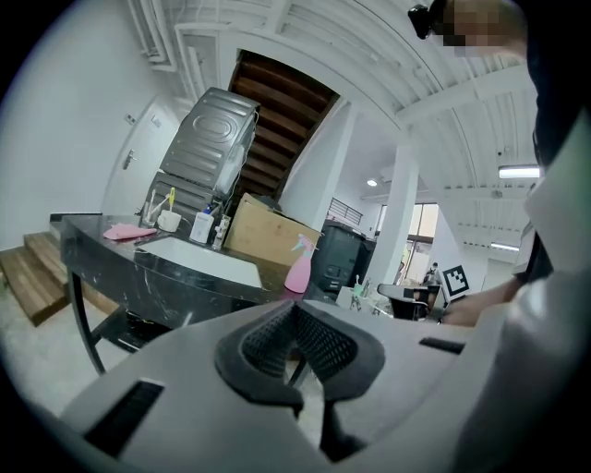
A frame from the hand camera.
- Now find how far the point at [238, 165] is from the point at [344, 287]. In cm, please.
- 136.3 cm.
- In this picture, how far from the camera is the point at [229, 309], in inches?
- 11.6 in.
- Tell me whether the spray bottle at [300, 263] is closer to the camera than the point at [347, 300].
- Yes.
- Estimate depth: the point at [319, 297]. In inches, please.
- 19.7 in.
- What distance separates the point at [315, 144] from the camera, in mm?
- 1852 mm.
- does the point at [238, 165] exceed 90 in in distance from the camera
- No.
